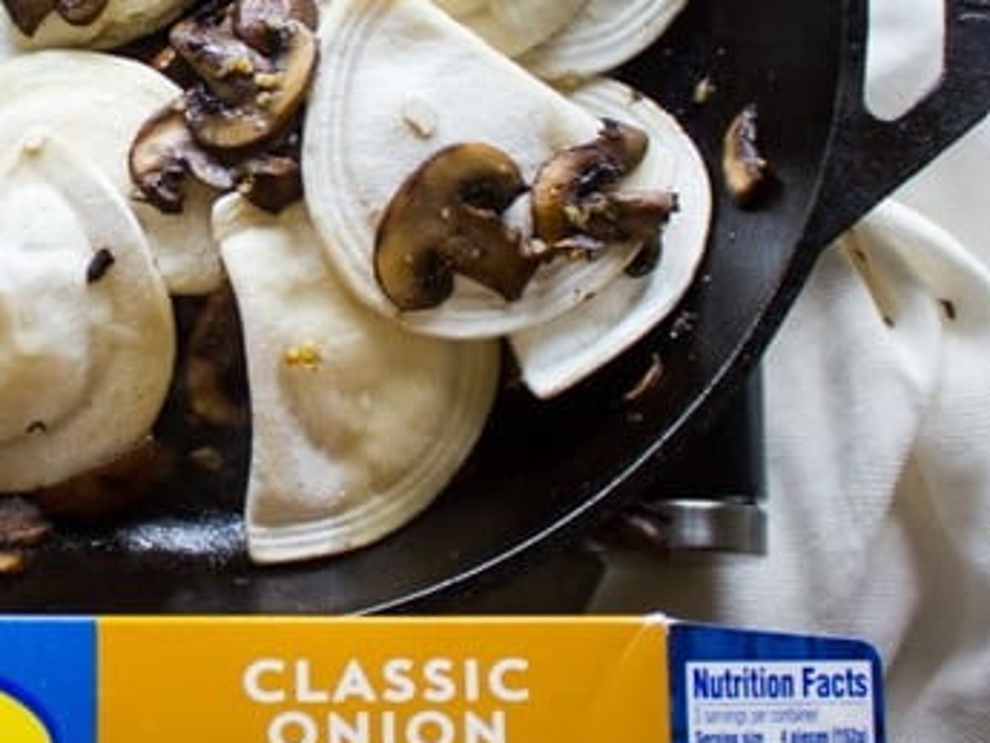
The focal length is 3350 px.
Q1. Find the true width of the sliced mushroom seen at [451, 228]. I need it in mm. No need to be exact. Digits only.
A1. 36

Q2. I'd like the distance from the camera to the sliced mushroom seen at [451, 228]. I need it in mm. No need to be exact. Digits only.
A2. 754

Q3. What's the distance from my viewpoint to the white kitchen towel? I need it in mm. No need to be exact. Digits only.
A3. 806

